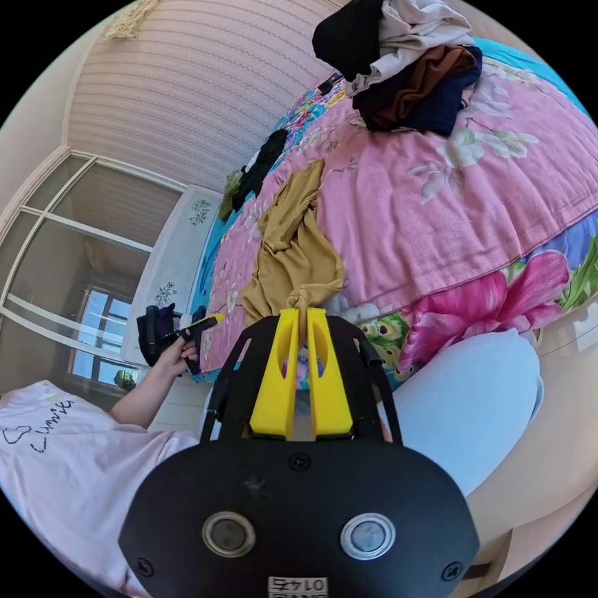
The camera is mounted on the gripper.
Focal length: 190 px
**From the camera's viewpoint, is the surface at (145, 195) closer in than the surface at (198, 304)? Return JSON.**
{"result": false}

**Depth reading at the surface at (189, 275), in metres? Return JSON.**
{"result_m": 1.42}

**So is the surface at (335, 137) further from the camera than 0.2 m, would you say? Return JSON.**
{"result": true}

**What is the true 3D distance from the surface at (198, 396) to the surface at (270, 369), in metres? Return JSON.**
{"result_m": 1.59}

**Between the surface at (270, 369) and the surface at (198, 396), which is nearer the lens? Return JSON.**
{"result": "surface at (270, 369)"}

**Distance of the surface at (192, 169) from the lens, in metres? Return JSON.**
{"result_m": 1.60}

